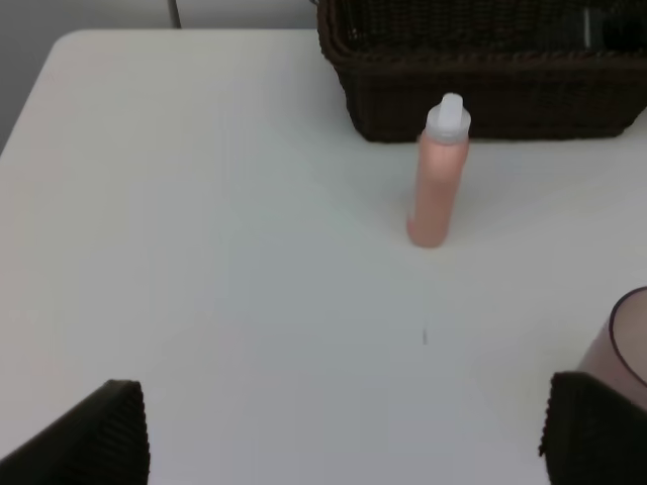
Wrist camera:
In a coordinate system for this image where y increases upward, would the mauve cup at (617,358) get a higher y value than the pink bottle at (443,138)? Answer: no
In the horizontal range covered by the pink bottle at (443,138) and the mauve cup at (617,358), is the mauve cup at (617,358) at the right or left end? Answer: right
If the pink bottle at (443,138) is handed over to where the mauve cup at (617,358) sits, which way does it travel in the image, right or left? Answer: right
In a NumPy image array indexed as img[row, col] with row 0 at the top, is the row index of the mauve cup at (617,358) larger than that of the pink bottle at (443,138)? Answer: yes
